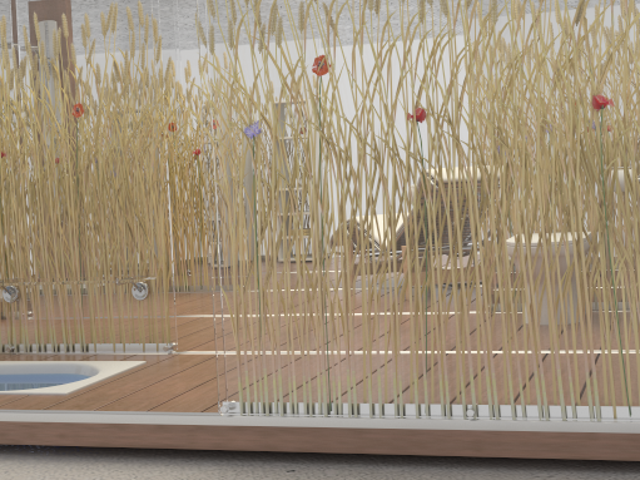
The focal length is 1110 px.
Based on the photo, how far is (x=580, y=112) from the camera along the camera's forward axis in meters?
3.50

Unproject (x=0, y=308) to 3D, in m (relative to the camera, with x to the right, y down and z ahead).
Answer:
(-1.62, 0.35, 5.71)

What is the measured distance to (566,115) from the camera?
11.5 feet

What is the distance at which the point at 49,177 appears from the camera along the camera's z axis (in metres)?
5.56

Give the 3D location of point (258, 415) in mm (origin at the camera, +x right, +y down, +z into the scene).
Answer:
(-213, 607, 3936)

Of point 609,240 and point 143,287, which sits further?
point 143,287

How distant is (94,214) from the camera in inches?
216

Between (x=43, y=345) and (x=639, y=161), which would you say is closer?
(x=639, y=161)

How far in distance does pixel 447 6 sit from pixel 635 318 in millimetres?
1165

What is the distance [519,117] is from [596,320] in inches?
27.2

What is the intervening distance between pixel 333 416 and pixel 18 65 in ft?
9.05

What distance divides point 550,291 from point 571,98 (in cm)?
62

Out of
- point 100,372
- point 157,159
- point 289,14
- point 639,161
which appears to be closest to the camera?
point 639,161

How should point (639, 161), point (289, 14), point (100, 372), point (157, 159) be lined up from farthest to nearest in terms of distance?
1. point (157, 159)
2. point (100, 372)
3. point (289, 14)
4. point (639, 161)

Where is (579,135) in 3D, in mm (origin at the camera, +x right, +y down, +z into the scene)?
(824, -330, 3506)

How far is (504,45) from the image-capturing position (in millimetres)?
3558

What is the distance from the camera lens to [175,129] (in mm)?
8064

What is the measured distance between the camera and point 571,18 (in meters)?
3.48

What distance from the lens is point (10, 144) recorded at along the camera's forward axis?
18.4 ft

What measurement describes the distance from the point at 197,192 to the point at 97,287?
102 inches

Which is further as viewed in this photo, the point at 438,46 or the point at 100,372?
the point at 100,372

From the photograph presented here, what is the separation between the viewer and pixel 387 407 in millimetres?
3784

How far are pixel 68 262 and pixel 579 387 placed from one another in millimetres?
2897
